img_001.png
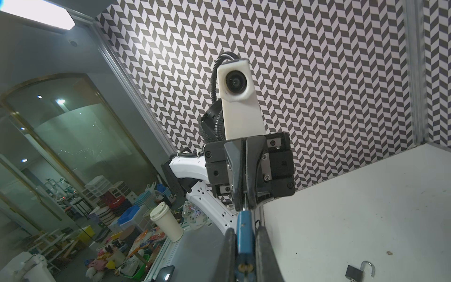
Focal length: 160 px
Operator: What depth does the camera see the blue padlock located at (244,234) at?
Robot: 8.5cm
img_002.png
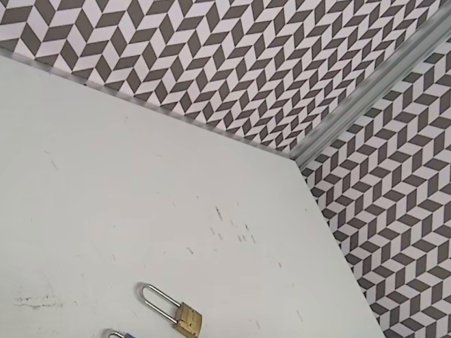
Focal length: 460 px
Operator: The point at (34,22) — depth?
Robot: 54.2cm
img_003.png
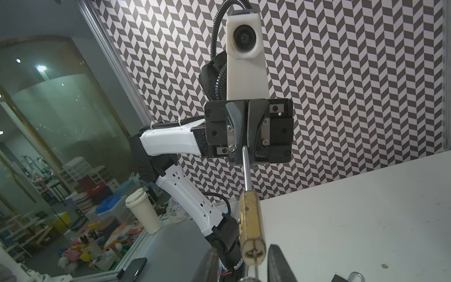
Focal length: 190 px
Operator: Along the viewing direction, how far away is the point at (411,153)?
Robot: 63.0cm
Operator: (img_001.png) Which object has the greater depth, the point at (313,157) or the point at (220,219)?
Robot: the point at (313,157)
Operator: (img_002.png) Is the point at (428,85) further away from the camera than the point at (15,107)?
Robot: yes
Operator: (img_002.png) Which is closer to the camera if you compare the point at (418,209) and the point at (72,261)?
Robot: the point at (72,261)
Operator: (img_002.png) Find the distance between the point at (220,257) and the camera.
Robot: 56.0cm
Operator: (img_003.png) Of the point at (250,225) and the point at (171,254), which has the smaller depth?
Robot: the point at (250,225)
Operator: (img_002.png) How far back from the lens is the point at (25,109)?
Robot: 48.1cm
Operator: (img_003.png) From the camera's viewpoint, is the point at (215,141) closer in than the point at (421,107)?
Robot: yes
